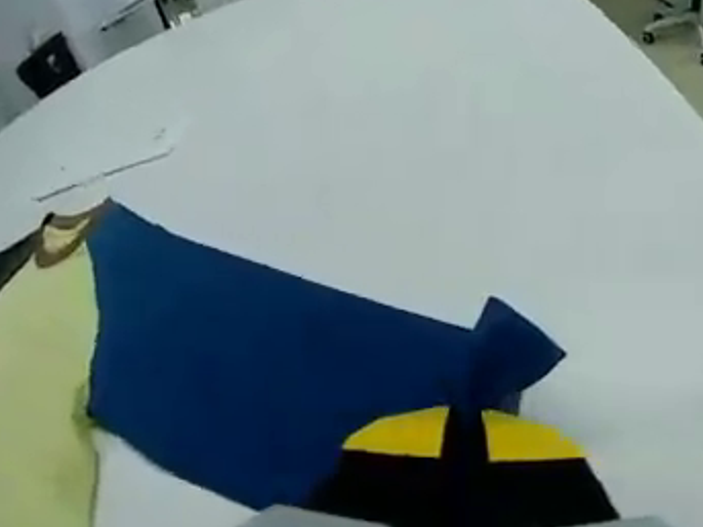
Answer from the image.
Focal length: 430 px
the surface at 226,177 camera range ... 33.1 centimetres.
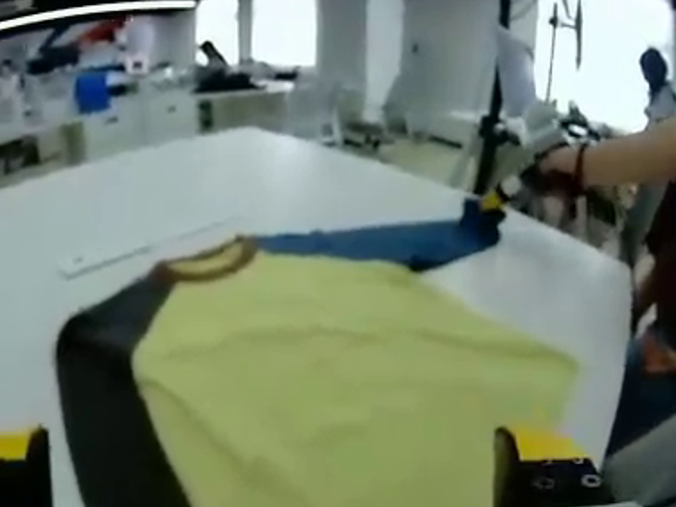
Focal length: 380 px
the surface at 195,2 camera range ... 531.7 centimetres.
